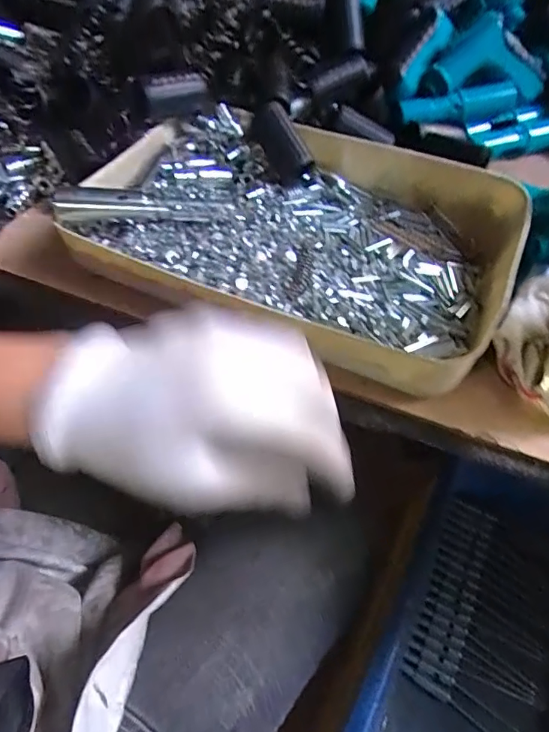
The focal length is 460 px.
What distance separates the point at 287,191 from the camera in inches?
16.28

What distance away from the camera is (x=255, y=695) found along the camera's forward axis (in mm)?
352

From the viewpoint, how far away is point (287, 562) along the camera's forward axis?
41.2 centimetres

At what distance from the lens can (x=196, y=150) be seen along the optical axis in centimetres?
43.9

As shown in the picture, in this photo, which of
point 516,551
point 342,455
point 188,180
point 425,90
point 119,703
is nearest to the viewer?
point 342,455

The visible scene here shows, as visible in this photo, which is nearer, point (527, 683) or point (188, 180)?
point (188, 180)

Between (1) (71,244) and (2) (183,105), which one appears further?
(2) (183,105)

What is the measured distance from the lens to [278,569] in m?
0.41

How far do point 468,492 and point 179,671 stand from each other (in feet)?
1.28

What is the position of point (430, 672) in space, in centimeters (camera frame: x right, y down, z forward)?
(15.9, 31.4, 47.5)

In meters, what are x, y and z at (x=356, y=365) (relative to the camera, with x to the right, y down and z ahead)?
(0.053, -0.001, 0.299)

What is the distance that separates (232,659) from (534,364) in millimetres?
307

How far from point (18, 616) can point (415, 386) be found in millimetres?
371

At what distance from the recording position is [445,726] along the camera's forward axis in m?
0.45

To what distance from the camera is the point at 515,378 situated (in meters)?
0.30

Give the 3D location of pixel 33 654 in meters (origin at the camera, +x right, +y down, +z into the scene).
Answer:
(-0.181, 0.216, 0.348)

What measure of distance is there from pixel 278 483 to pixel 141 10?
416 millimetres

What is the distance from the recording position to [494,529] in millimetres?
556

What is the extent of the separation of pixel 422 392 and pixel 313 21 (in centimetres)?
39.8

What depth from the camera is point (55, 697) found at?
326 millimetres

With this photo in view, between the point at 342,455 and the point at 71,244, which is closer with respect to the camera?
the point at 342,455

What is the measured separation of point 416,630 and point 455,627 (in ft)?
0.14

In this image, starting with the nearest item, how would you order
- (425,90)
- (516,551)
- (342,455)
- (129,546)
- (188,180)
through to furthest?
(342,455)
(188,180)
(425,90)
(516,551)
(129,546)
